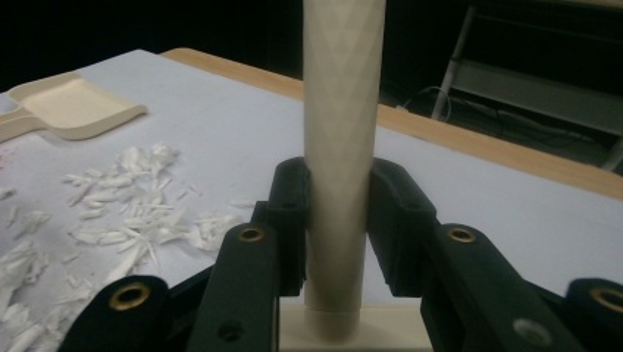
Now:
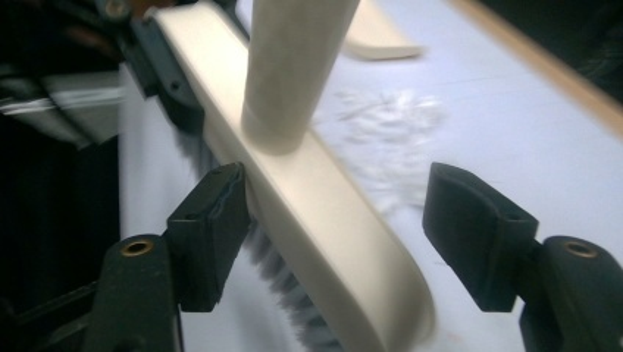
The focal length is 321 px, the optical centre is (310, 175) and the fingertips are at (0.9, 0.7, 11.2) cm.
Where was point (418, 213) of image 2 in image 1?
[173, 246]
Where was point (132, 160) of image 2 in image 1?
out of view
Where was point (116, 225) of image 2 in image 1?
out of view
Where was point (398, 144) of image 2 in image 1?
[138, 197]
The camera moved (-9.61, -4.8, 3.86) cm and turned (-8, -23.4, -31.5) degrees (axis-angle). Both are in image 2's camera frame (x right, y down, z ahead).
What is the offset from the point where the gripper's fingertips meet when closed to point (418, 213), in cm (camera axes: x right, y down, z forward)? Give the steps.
In image 1: (173, 246)
Lens distortion: small
Corrected for the turn = (173, 246) rotated by (8, 23.4, 31.5) degrees = (303, 157)
Parallax in x = 303 - 418 = -115 px
Pixels from centre = 303 - 310 = -7 px
Depth = (focal length · move right - pixels from centre · move ahead) / parallax = (321 · (-9.61) - (-7) · 3.86) / (-115) = (-3084.81 - (-27.02)) / (-115) = -3057.79 / (-115) = 26.6 cm
Right of the camera = (x - centre x) · depth / focal length = (418 - 310) · 26.6 / 321 = 8.9 cm
Down from the camera = (y - centre y) · depth / focal length = (213 - 175) · 26.6 / 321 = 3.1 cm
Offset = (right, down, depth) - fingertips = (8.9, 3.1, 26.6) - (0.9, 0.7, 11.2) = (8.0, 2.4, 15.4) cm
If I closed now, would that point be between the fingertips? no
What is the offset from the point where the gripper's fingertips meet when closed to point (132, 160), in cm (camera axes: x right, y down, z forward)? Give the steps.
In image 1: out of view, so can't triangulate
Depth by eye ≈ 26.0 cm
Right of the camera ≈ -14.6 cm
Down from the camera ≈ -1.2 cm
Offset = (right, down, depth) - fingertips = (-14.6, -1.2, 26.0) - (0.9, 0.7, 11.2) = (-15.5, -1.9, 14.8) cm
If I closed now, would that point be between the fingertips? no
